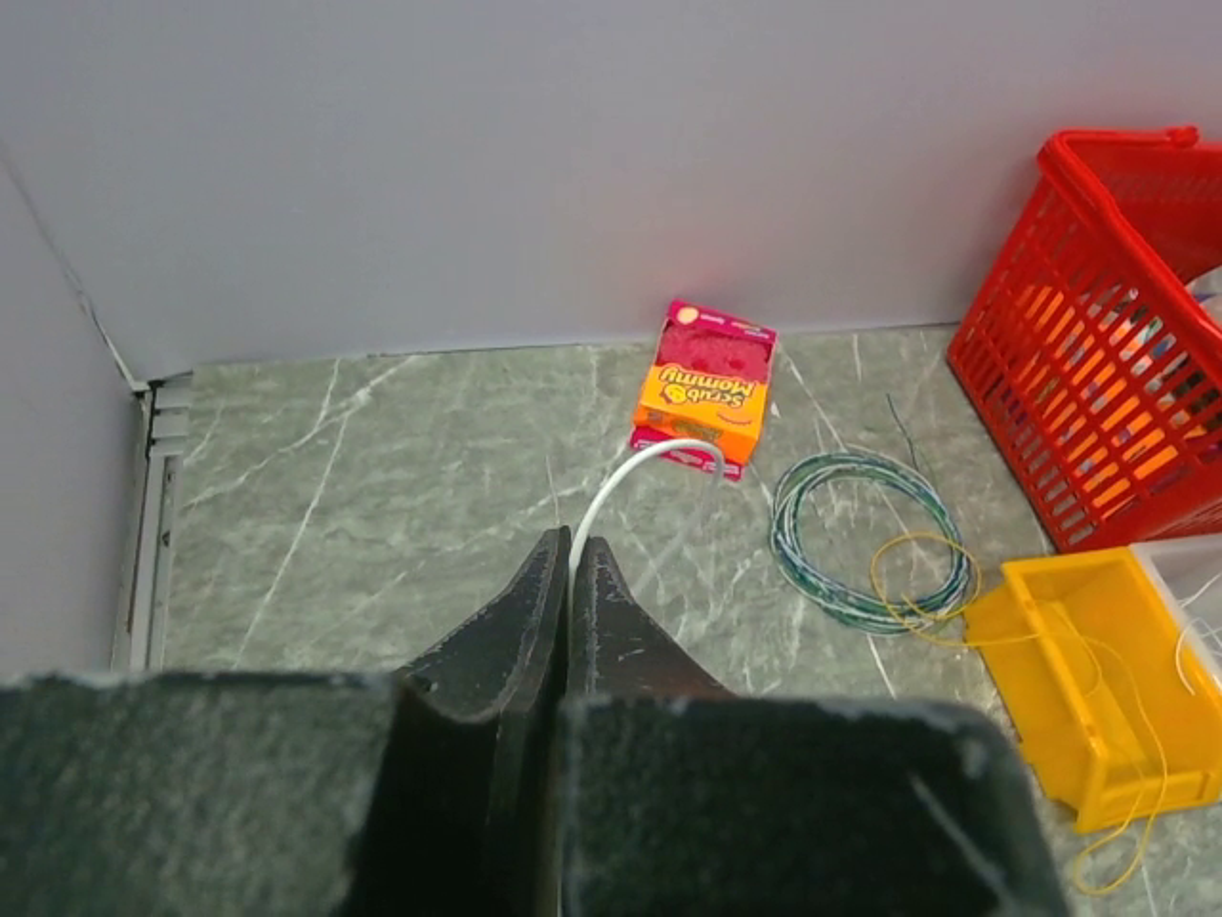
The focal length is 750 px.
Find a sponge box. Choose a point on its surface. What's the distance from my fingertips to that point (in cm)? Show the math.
Where the fingertips would meet: pixel (578, 552), depth ≈ 14.9 cm
Sponge box: pixel (707, 383), depth ≈ 65.1 cm
Forward = object depth − fingertip depth = 65.1 − 14.9 = 50.2 cm
Right of the fingertips ≈ 9.2 cm
Down from the fingertips ≈ -8.7 cm
Straight-line distance = √(forward² + right² + down²) = √(50.2² + 9.2² + (-8.7)²) = 51.8 cm
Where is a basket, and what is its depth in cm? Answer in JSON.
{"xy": [1083, 354], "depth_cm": 59.4}
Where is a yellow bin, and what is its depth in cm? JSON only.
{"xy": [1072, 696], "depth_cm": 49.7}
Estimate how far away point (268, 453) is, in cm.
58.5
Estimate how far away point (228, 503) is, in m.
0.556
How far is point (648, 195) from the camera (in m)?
0.579
